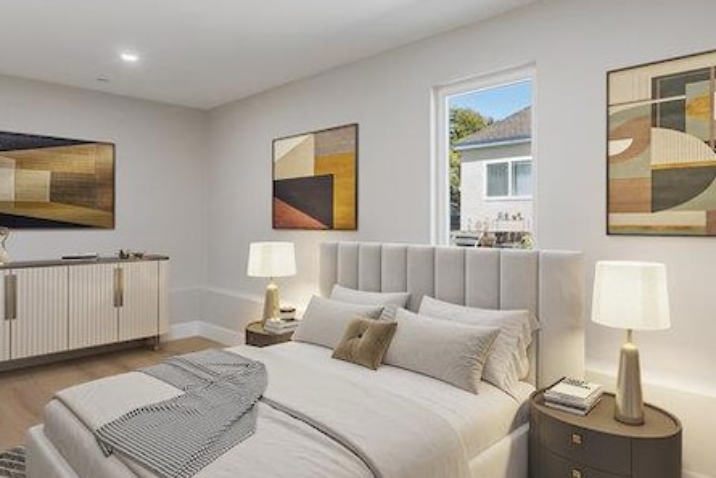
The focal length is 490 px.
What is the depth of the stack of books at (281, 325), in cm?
388.3
